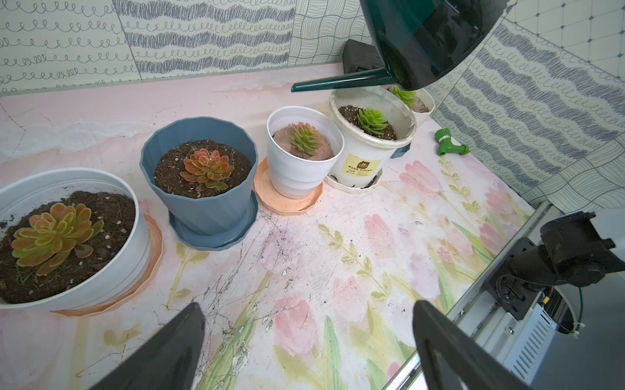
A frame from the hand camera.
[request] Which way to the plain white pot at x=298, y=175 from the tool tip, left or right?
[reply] left
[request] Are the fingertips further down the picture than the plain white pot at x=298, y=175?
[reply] yes
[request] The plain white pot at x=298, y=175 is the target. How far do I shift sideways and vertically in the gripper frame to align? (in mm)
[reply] 16 mm left / 48 mm down
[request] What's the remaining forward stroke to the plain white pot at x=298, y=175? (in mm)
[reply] approx. 255 mm
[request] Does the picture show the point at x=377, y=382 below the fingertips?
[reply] yes
